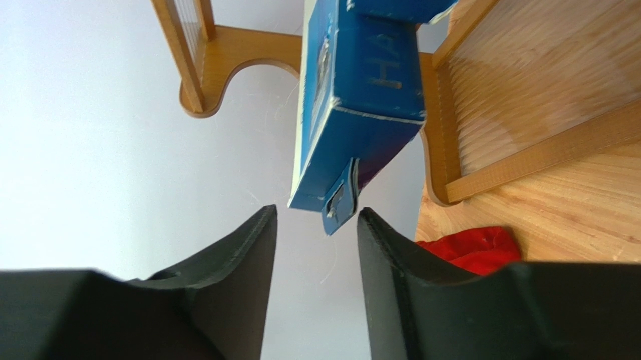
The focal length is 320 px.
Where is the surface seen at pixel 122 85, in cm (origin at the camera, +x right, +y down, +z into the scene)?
(-25.8, -12.5, 42.7)

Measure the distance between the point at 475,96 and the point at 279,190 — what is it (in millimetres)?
290

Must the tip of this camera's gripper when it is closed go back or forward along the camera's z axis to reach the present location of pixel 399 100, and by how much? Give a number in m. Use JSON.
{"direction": "back", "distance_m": 0.046}

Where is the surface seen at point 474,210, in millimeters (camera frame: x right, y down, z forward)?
(167, 33, 340)

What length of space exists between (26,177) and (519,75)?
1.959 ft

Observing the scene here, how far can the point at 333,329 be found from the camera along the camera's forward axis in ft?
1.841

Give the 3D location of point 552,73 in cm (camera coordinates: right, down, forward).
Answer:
(18.4, -8.3, 24.9)

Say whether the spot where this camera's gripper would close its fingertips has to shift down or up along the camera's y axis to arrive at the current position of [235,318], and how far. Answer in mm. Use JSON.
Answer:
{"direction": "down", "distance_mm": 19}

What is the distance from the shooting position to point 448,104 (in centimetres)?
37.5

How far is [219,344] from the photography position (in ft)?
0.232

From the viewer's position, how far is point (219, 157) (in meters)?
0.466

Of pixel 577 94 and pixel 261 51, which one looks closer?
pixel 577 94

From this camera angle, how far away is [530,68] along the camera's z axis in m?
0.270

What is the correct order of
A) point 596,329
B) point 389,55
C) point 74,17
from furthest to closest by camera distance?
point 74,17 > point 389,55 > point 596,329

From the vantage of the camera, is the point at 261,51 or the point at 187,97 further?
the point at 261,51

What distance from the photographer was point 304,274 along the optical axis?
528 mm

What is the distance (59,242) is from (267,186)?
1.008 ft

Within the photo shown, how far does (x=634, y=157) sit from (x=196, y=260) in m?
0.252

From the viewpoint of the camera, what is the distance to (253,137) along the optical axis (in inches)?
18.41

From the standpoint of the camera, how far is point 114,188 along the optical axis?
0.453m

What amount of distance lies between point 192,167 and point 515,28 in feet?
1.363

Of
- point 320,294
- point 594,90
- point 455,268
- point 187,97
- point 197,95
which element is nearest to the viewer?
point 455,268

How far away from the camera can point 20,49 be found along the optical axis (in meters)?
0.400

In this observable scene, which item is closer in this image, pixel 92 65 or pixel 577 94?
pixel 577 94

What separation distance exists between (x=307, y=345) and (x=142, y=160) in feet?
1.333

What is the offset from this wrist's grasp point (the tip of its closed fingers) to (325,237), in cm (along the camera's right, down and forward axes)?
(1.5, 7.6, 36.9)

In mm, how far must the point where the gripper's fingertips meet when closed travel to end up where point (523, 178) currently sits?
201
